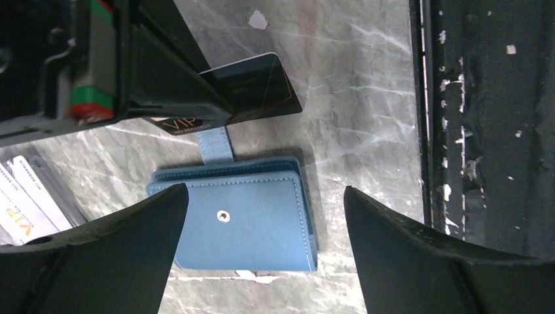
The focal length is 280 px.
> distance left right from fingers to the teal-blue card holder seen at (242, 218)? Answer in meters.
For the teal-blue card holder seen at (242, 218): 0.015 meters left.
